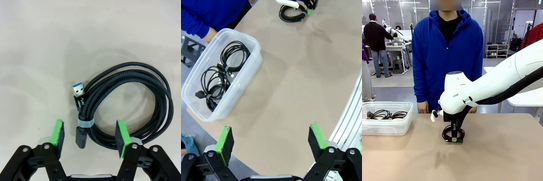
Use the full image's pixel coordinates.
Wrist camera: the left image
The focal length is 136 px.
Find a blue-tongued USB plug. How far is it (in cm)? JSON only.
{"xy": [79, 89], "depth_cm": 14.7}
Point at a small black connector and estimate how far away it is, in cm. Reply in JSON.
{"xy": [80, 137], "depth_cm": 16.9}
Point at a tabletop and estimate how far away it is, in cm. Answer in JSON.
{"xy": [21, 56], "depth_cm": 14.7}
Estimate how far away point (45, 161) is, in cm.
8.2
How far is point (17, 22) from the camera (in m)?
0.13
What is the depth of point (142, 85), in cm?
16.2
